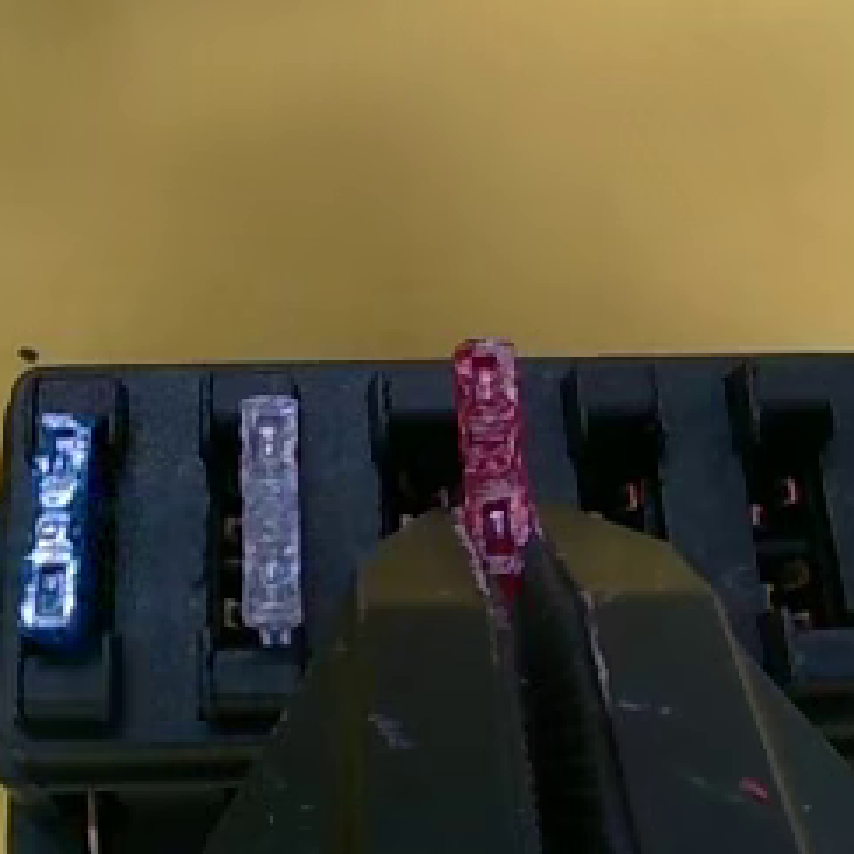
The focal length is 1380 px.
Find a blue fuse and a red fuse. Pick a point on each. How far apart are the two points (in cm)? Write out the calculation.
Blue fuse: at (61, 561), depth ≈ 11.7 cm
Red fuse: at (488, 390), depth ≈ 10.5 cm
Difference in the image plane ≈ 3.8 cm
Depth difference = 11.7 - 10.5 = 1.2 cm
Straight-line distance = sqrt(difference in the image plane^2 + depth difference^2) = sqrt(3.8^2 + 1.2^2) = 4.0 cm
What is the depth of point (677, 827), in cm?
6.4
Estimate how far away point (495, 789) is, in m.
0.07
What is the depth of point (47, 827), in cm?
12.6
